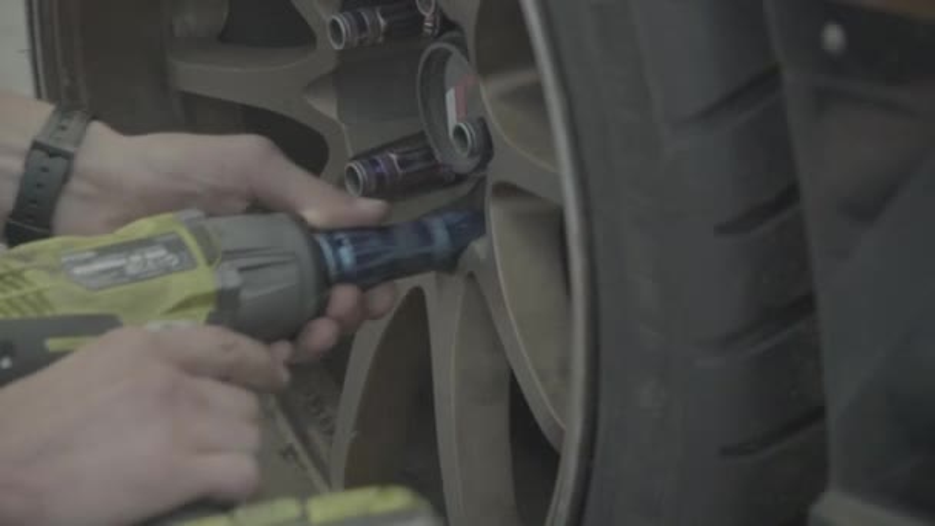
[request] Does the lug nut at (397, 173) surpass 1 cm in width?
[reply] yes
